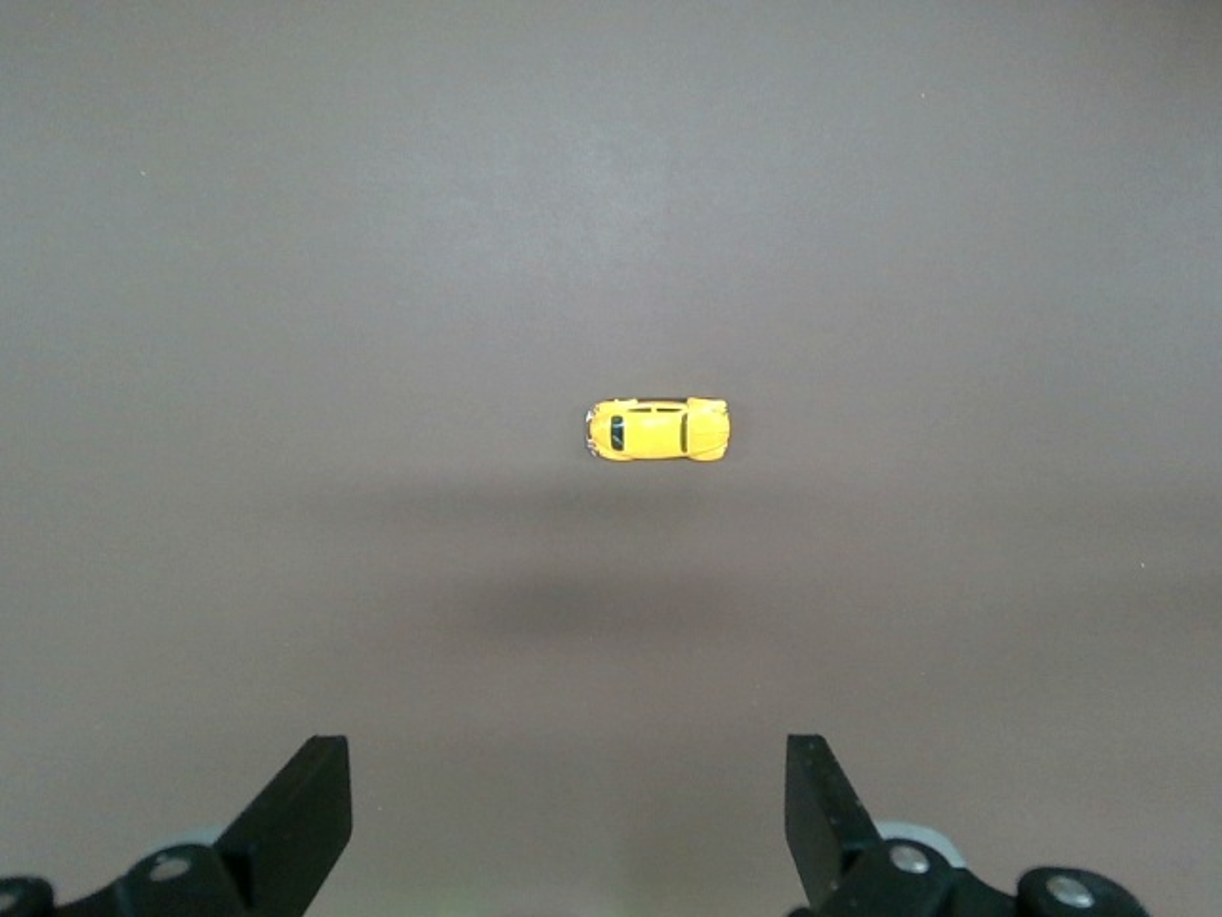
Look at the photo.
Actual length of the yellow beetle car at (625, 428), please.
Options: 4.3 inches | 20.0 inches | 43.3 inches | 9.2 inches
4.3 inches
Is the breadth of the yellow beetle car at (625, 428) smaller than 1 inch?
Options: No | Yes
No
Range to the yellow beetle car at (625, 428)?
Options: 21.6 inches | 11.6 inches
21.6 inches
